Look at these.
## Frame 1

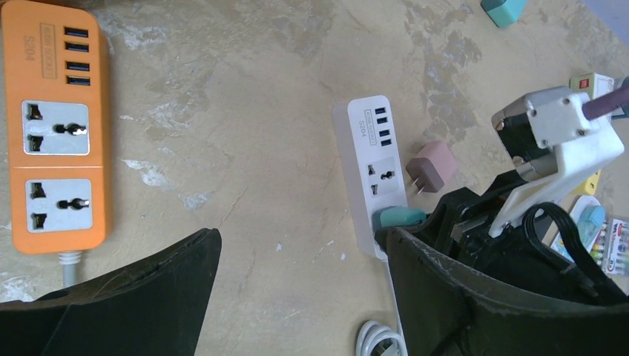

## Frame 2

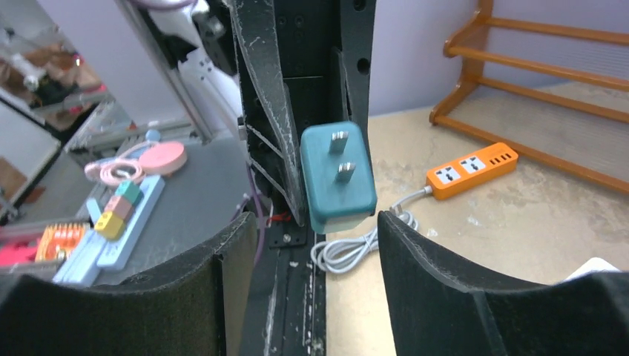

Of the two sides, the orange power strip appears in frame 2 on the right.
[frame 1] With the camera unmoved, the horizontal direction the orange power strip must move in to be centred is right.
